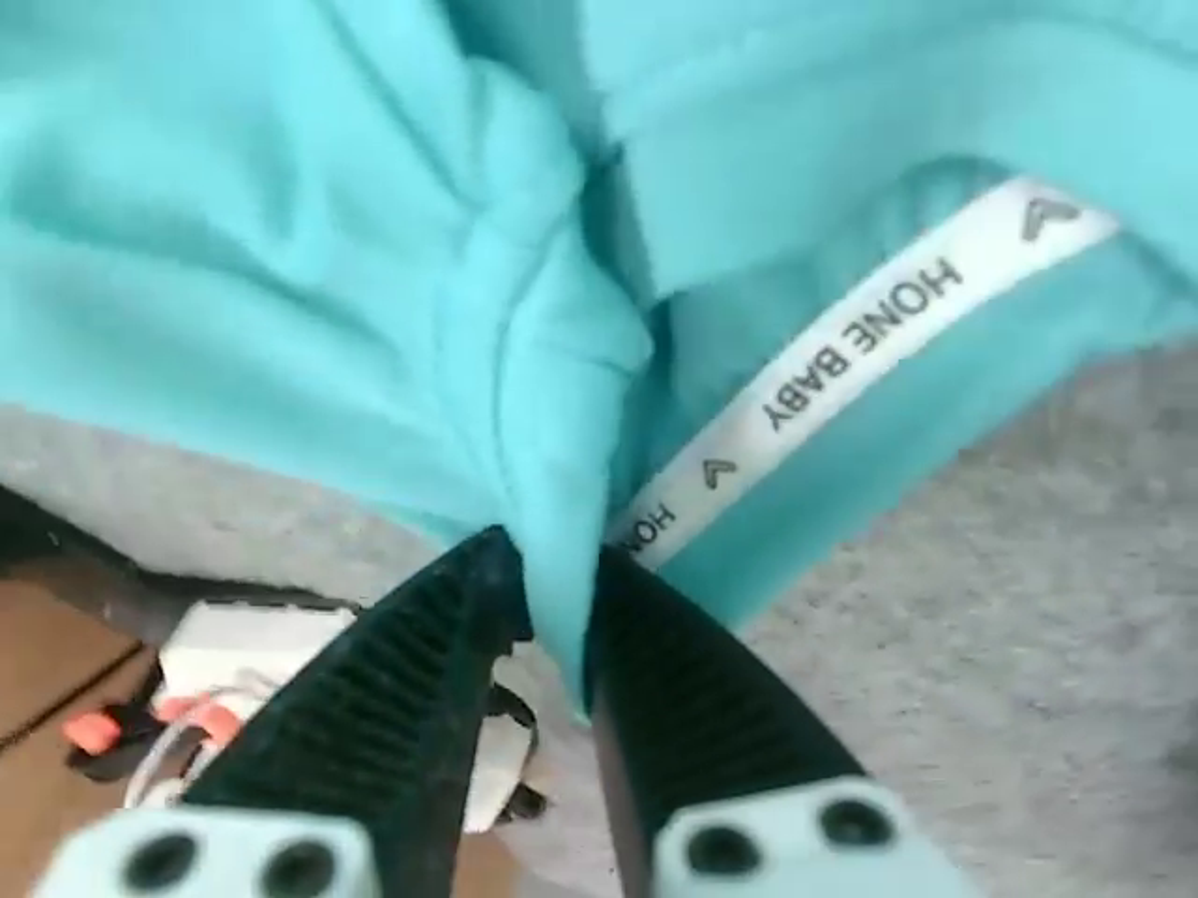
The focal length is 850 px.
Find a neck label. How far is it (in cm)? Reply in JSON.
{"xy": [843, 358], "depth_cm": 11.3}
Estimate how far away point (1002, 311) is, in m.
0.106
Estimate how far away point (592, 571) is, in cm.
12.0
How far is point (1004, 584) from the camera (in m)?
0.150
